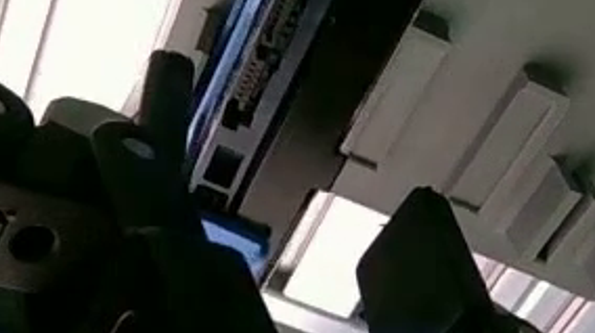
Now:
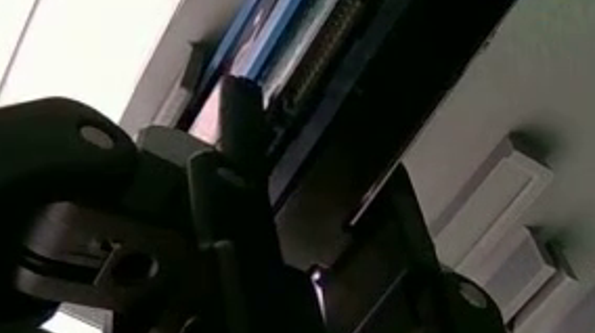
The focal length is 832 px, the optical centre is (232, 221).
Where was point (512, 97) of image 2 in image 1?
[523, 29]
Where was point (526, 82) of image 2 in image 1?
[536, 13]
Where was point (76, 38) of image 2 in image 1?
[98, 18]
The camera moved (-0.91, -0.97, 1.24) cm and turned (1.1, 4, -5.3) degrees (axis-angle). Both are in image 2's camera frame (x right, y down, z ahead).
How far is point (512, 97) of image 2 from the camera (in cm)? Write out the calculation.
Match in image 1: (523, 29)
Lens distortion: small
With the camera's turn undone = (523, 29) rotated by (-1.1, -4, 5.3) degrees = (474, 74)
Shift in x = 474 − 512 = -38 px
Pixels from centre = 474 − 232 = 242 px
Depth = (focal length × move right − pixels from centre × move ahead) / shift = (832 × (-0.91) − 242 × 1.24) / (-38) = (-757.12 − 300.08) / (-38) = -1057.2 / (-38) = 27.8 cm
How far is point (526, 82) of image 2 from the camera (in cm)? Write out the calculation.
Match in image 1: (536, 13)
Lens distortion: small
With the camera's turn undone = (536, 13) rotated by (-1.1, -4, 5.3) degrees = (487, 60)
Shift in x = 487 − 526 = -39 px
Pixels from centre = 487 − 232 = 255 px
Depth = (focal length × move right − pixels from centre × move ahead) / shift = (832 × (-0.91) − 255 × 1.24) / (-39) = (-757.12 − 316.2) / (-39) = -1073.32 / (-39) = 27.5 cm
